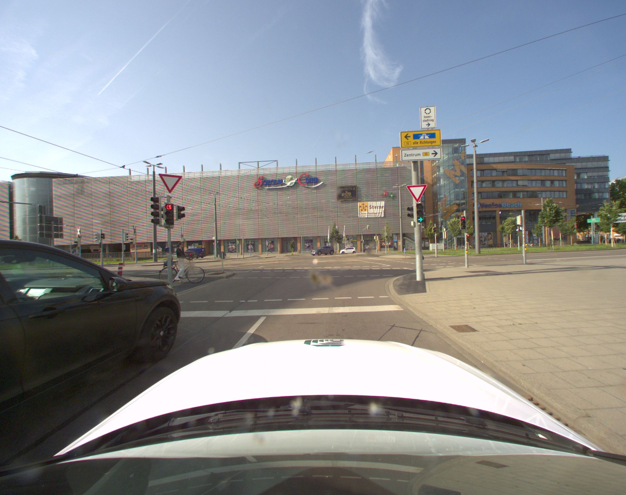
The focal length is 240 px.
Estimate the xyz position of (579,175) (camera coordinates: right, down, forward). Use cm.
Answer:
(8429, -2234, 7419)

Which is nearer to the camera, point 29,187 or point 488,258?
point 488,258

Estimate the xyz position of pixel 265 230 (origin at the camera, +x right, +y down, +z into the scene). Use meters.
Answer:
(-12.74, -4.51, 66.36)

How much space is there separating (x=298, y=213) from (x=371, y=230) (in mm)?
19763

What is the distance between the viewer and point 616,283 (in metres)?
6.79

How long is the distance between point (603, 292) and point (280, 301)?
814cm

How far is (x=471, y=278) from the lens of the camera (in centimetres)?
932

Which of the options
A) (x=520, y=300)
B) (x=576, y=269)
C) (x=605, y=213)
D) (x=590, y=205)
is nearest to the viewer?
(x=520, y=300)

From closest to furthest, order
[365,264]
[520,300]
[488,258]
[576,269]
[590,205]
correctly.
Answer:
[520,300], [576,269], [365,264], [488,258], [590,205]

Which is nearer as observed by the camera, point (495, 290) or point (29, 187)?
point (495, 290)

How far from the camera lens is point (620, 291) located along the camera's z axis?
18.8ft

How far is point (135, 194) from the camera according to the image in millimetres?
72679

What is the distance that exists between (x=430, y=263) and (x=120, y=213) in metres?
82.3

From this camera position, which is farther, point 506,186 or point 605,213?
point 506,186

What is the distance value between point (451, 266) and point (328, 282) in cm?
998

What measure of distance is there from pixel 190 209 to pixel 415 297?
7246 cm

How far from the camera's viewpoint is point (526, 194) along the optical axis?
6809cm

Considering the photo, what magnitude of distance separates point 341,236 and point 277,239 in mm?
17595

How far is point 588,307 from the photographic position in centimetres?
470

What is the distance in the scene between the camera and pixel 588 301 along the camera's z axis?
510 cm

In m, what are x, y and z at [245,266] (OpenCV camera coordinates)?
(-5.27, 1.49, 19.23)

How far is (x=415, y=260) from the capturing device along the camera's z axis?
21.3 metres

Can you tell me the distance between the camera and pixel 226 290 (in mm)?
8625
